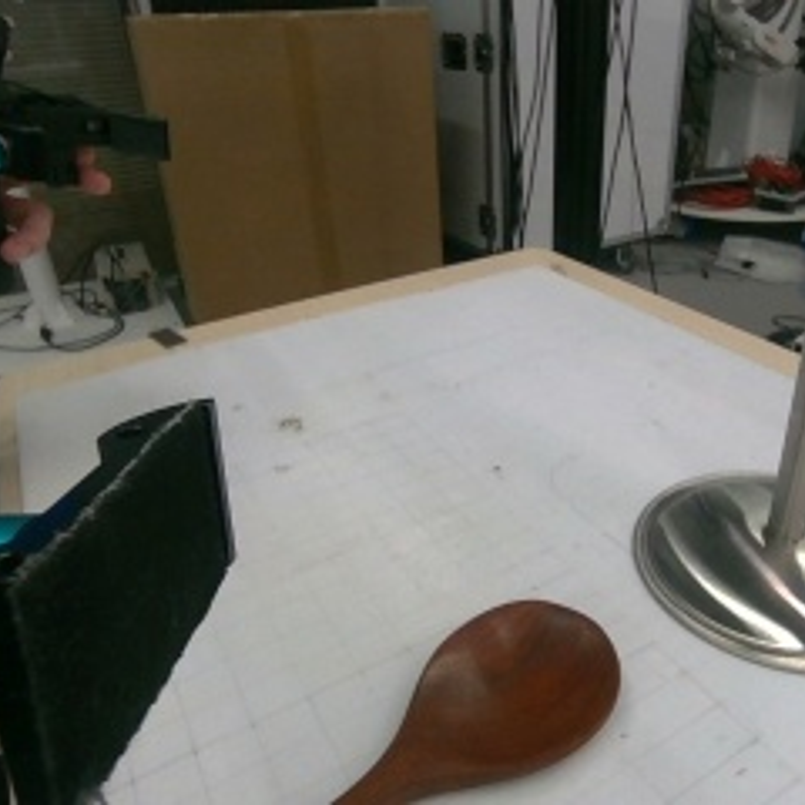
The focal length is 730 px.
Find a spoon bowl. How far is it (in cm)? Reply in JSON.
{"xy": [511, 689], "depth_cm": 29.1}
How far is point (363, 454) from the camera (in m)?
0.478
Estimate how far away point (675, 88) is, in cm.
270.4
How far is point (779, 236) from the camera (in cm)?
288.2
